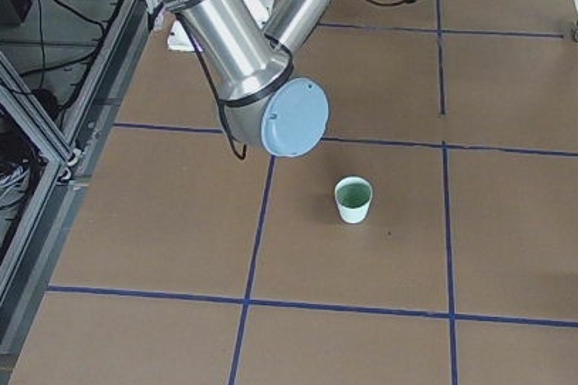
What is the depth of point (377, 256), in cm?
108.1
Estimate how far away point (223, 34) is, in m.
0.706
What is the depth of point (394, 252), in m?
1.087
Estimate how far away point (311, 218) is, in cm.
113.1
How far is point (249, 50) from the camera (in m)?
0.714
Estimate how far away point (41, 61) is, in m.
2.306
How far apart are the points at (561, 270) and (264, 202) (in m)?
0.636
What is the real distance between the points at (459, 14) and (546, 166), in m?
0.545
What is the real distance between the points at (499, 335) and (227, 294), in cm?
52.7
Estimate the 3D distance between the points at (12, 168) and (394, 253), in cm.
167.9
